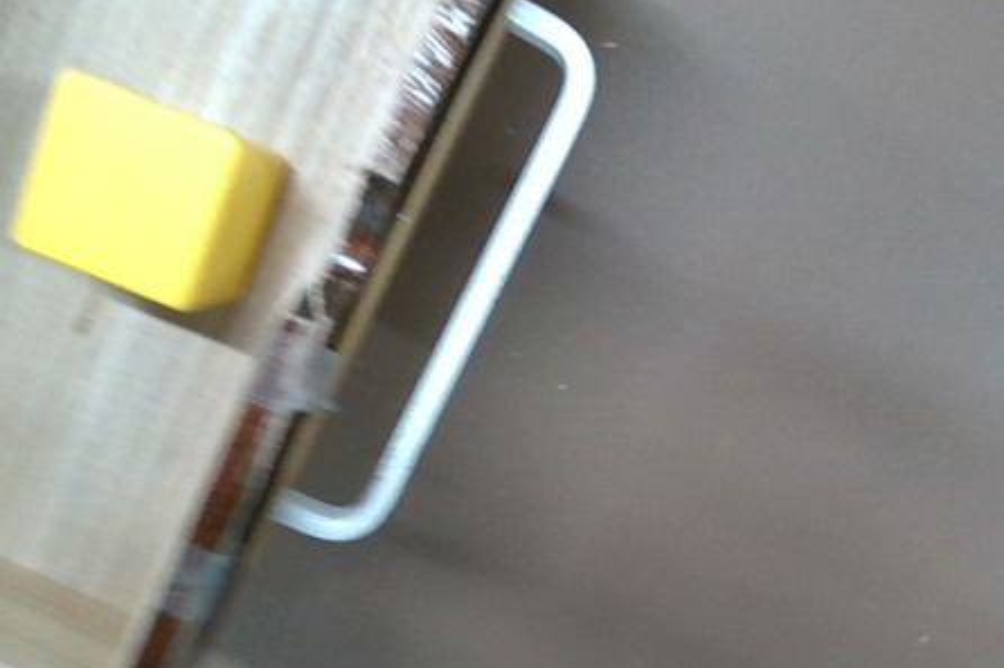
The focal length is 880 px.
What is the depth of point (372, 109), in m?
0.273
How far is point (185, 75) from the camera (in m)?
0.273
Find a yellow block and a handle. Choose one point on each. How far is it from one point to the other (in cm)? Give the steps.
Yellow block: at (147, 199), depth: about 23.0 cm
Handle: at (536, 25), depth: about 23.9 cm
Offset across the image: about 11.5 cm
Depth offset = 23.9 - 23.0 = 0.9 cm
Distance = sqrt(offset across the image^2 + depth offset^2) = sqrt(11.5^2 + 0.9^2) = 11.5 cm
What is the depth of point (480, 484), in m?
0.410
